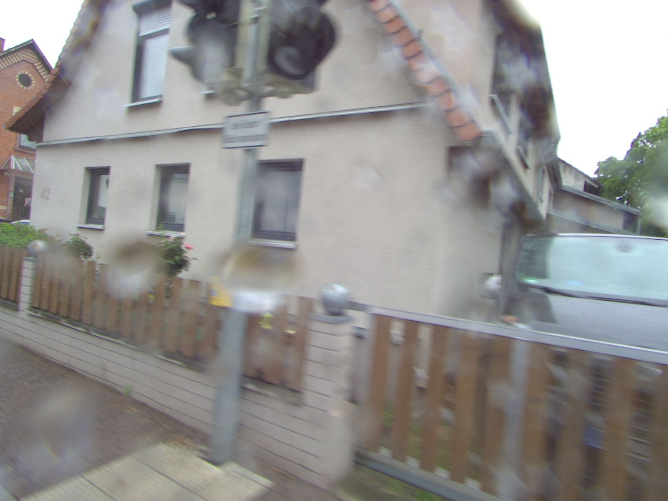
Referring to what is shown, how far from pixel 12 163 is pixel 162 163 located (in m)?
19.8

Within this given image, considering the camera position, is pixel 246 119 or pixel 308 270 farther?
pixel 308 270

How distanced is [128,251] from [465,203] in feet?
16.6

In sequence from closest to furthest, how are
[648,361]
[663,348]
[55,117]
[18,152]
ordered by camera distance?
[648,361]
[663,348]
[55,117]
[18,152]

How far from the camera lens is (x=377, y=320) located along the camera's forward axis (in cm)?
414

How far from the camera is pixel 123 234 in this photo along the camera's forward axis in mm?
6539

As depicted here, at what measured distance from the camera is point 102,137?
23.5 ft

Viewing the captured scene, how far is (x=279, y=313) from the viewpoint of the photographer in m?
4.82

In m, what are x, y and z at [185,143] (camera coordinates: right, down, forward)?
(-2.10, -1.45, 5.91)

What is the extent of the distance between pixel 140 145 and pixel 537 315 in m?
6.17

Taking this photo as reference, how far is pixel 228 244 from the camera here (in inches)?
212

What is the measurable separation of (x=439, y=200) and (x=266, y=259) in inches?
87.8

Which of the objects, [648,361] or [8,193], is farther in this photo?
[8,193]

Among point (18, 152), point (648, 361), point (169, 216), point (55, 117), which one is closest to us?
point (648, 361)

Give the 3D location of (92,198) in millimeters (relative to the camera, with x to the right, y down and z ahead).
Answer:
(-4263, -878, 7360)

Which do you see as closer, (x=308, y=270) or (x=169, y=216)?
(x=308, y=270)

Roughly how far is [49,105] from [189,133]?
4155 mm

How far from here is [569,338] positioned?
227 centimetres

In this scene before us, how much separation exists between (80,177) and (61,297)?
13.0ft

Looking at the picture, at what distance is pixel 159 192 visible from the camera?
6356 millimetres

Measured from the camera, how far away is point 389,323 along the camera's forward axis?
158 inches

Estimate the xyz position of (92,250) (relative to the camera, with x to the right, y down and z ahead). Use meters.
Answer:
(-3.99, 0.00, 6.87)

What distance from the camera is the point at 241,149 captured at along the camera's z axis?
8.68ft
